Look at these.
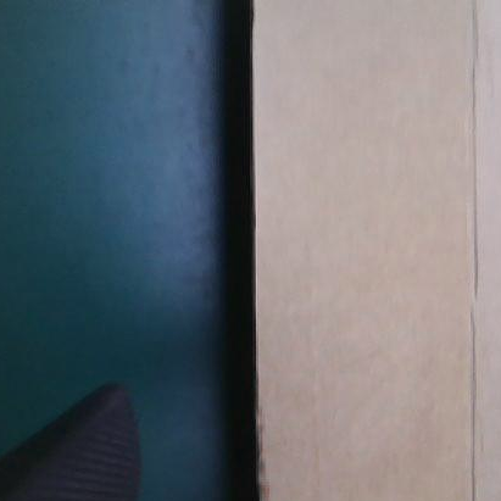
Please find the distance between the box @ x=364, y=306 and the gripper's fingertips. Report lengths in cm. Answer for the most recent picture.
10.7 cm
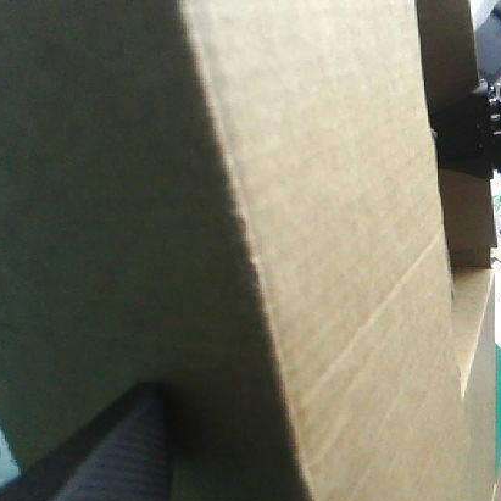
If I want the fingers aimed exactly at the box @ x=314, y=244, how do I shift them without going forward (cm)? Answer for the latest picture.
0.5 cm left, 3.3 cm up
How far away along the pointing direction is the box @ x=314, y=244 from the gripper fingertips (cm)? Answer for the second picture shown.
1.2 cm
